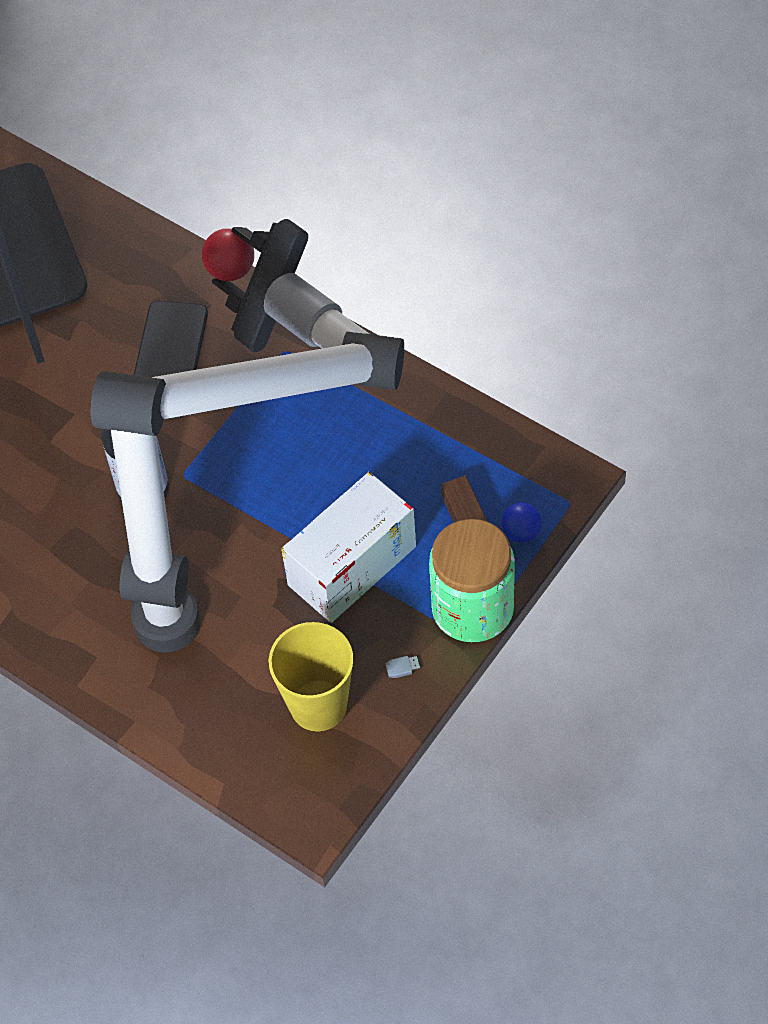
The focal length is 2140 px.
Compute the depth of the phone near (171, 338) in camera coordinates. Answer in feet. 8.0
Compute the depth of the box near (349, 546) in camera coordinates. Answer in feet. 7.3
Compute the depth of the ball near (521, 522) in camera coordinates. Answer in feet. 7.4
